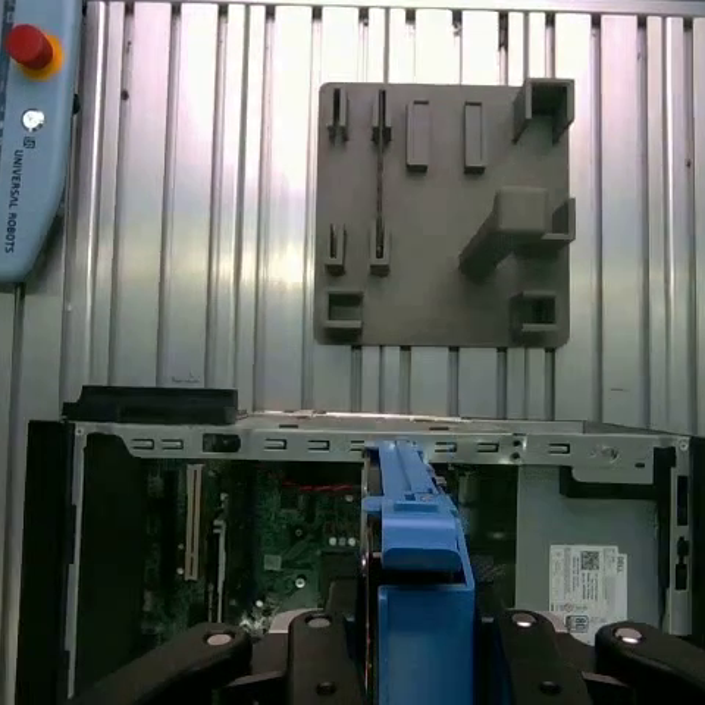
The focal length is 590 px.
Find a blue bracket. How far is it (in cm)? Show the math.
Position in the image: (426, 591)
Edge pixels: (383, 576), (471, 569)
Apparent size = √((471 − 383)² + (576 − 569)²) = 88 px
Physical size ≈ 2.0 cm
Depth = focal length × physical size / apparent size = 590 × 2.0 / 88 = 13.4 cm
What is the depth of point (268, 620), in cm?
44.9
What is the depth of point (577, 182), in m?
0.491
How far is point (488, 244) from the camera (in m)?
0.384
